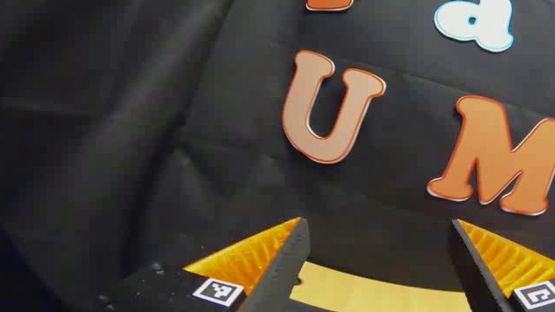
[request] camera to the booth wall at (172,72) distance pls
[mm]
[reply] 802
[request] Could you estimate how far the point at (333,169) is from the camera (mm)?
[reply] 812
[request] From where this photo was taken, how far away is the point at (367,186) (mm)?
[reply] 773
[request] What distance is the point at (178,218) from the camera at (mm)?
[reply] 1002
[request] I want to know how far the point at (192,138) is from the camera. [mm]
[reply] 963
